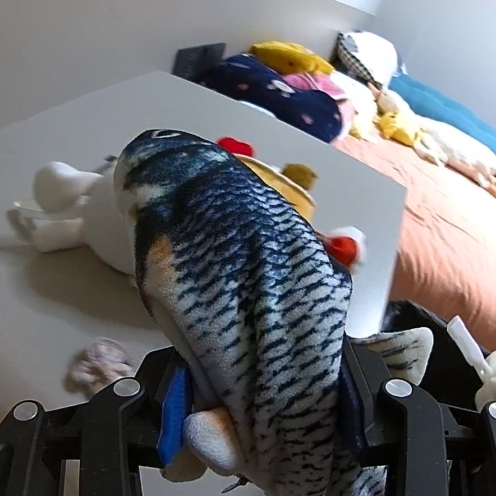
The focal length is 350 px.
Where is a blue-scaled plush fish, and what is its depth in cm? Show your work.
Pixel: (236, 279)
Opposite edges: (191, 375), (349, 297)
Apparent size = √((349 - 191)² + (375 - 297)²) = 176 px
Actual size ≈ 5.0 cm
Distance from the camera = focal length · actual size / apparent size = 350 · 5.0 / 176 = 9.9 cm
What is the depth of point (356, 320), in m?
0.302
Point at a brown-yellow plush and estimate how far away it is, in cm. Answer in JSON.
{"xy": [286, 58], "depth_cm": 79.4}
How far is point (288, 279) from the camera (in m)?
0.094
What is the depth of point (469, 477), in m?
0.060
